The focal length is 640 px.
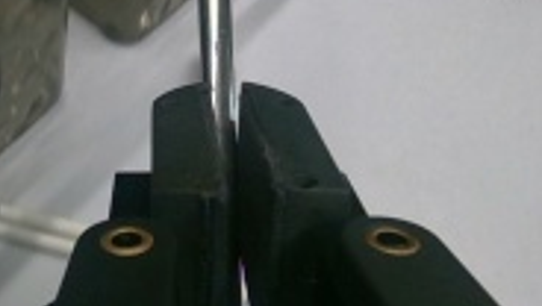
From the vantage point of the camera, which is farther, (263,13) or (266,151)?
(263,13)

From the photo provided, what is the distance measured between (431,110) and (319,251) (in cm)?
18.6

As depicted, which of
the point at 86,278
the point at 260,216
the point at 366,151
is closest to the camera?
the point at 86,278

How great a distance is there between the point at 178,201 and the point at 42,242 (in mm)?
121

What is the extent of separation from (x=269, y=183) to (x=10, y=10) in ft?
0.305

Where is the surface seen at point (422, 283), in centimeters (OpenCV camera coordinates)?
(1.5, 1.3, 6.9)

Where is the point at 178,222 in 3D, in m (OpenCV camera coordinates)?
(-0.012, 0.009, 0.079)

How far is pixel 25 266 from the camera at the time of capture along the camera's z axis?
0.180 metres

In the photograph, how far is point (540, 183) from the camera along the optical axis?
0.255m

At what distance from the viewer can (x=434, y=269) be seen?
0.236 feet

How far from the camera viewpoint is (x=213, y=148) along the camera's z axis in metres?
0.088

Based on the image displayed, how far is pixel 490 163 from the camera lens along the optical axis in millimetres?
252

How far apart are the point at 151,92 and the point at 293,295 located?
152 millimetres

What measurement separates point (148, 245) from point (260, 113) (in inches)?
1.24

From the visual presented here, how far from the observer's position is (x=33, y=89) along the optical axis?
0.603 ft

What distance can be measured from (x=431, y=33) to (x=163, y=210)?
0.222 metres

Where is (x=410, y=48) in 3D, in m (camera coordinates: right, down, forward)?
(0.056, -0.043, 0.270)

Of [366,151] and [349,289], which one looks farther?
[366,151]

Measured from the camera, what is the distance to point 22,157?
0.643ft

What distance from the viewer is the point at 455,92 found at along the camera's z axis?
0.871 feet

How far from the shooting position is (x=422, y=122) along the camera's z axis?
25.3cm

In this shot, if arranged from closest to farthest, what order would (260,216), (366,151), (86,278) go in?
(86,278)
(260,216)
(366,151)
